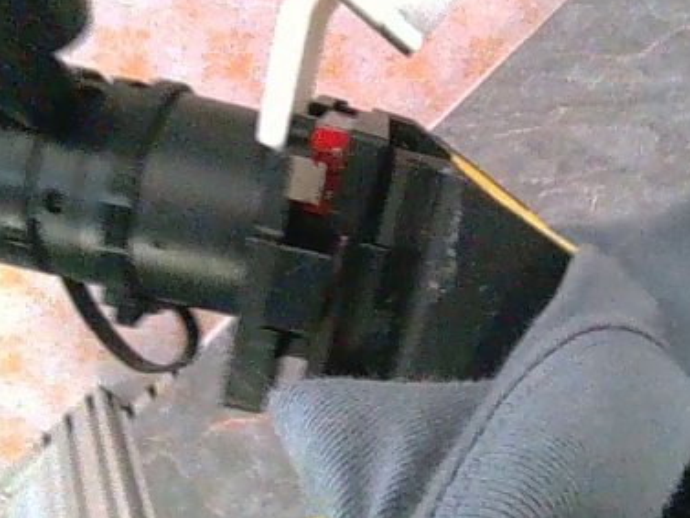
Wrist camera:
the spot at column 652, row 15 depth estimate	0.60 m
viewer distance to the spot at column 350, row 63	0.72 m
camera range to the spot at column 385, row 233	0.16 m
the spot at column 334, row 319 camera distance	0.16 m
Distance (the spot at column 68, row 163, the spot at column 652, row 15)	0.57 m
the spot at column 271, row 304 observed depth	0.15 m
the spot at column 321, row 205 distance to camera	0.16 m
